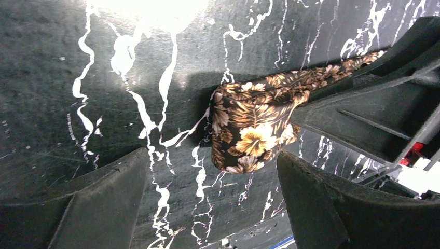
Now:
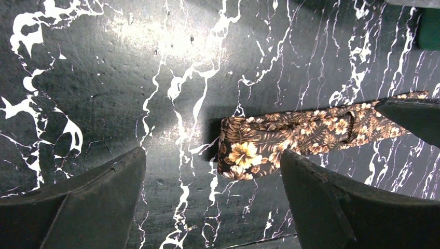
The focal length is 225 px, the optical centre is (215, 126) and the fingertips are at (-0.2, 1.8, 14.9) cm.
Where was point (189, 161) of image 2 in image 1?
[164, 157]
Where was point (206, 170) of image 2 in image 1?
[188, 164]
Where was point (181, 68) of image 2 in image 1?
[128, 19]
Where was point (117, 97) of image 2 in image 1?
[19, 82]
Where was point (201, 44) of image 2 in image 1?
out of view
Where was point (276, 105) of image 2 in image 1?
[276, 65]
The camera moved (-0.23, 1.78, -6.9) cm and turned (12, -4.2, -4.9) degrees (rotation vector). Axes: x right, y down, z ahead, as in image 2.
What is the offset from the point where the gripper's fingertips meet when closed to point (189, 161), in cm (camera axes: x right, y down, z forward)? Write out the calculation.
In image 1: (164, 157)
Lens distortion: small
Corrected for the turn = (164, 157) rotated by (-12, 4.2, 4.9) degrees = (174, 202)
Parallax in y = 202 - 161 = 41 px
Pixels from centre = 202 - 126 = 76 px
Depth = (focal length * move down - pixels from centre * move ahead) / parallax = (225 * 1.78 - 76 * (-6.9)) / 41 = (400.5 - (-524.4)) / 41 = 924.9 / 41 = 22.6 cm
Right of the camera = (x - centre x) * depth / focal length = (189 - 215) * 22.6 / 225 = -2.6 cm
Down from the camera = (y - centre y) * depth / focal length = (161 - 126) * 22.6 / 225 = 3.5 cm
From the fingertips = (right, down, depth) - fingertips = (-2.6, 3.5, 22.6) - (-0.2, 1.8, 14.9) = (-2.4, 1.7, 7.7) cm
Would closing now pinch that exact spot? no
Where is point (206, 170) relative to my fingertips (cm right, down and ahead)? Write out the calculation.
In image 1: (188, 164)
Lens distortion: small
Corrected for the turn = (188, 164) rotated by (-12, 4.2, 4.9) degrees = (198, 213)
Parallax in y = 213 - 170 = 43 px
Pixels from centre = 213 - 126 = 87 px
Depth = (focal length * move down - pixels from centre * move ahead) / parallax = (225 * 1.78 - 87 * (-6.9)) / 43 = (400.5 - (-600.3)) / 43 = 1000.8 / 43 = 23.3 cm
Right of the camera = (x - centre x) * depth / focal length = (206 - 215) * 23.3 / 225 = -0.9 cm
Down from the camera = (y - centre y) * depth / focal length = (170 - 126) * 23.3 / 225 = 4.6 cm
From the fingertips = (right, down, depth) - fingertips = (-0.9, 4.6, 23.3) - (-0.2, 1.8, 14.9) = (-0.7, 2.8, 8.4) cm
Would closing now pinch that exact spot? no
